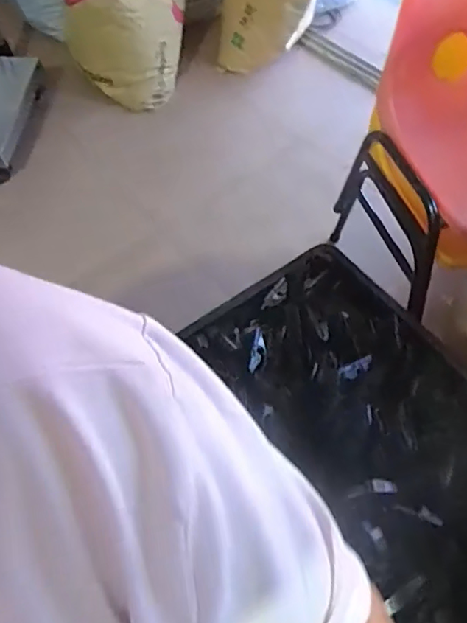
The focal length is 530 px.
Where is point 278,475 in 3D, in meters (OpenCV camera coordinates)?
(0.023, 0.078, 0.265)

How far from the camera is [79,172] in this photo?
1.666 metres

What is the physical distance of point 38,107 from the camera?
160.8 cm

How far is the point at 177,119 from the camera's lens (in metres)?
1.576

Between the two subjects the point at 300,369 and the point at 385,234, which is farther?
the point at 385,234

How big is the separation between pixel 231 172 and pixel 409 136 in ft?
2.428

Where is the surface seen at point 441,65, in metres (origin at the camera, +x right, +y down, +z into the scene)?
(0.379, -0.448, 0.897)

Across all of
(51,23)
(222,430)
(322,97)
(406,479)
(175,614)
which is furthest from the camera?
(51,23)

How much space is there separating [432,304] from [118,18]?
3.571 feet

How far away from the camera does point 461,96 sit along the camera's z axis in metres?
0.923

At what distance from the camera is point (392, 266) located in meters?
1.112

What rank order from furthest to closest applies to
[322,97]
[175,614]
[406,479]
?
[322,97] → [406,479] → [175,614]

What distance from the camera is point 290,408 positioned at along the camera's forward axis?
746 mm

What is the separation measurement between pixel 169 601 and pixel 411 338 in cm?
65.8

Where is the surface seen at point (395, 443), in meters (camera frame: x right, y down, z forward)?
(0.217, 0.173, 0.711)

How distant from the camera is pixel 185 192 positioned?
1590 millimetres

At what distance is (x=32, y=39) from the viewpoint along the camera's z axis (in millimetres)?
1693

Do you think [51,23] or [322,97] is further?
[51,23]

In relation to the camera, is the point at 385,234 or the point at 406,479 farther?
the point at 385,234

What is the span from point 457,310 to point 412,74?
54.0 centimetres

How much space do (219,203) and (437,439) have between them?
3.412ft

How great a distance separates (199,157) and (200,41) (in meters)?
0.464

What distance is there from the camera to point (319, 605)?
0.893 ft
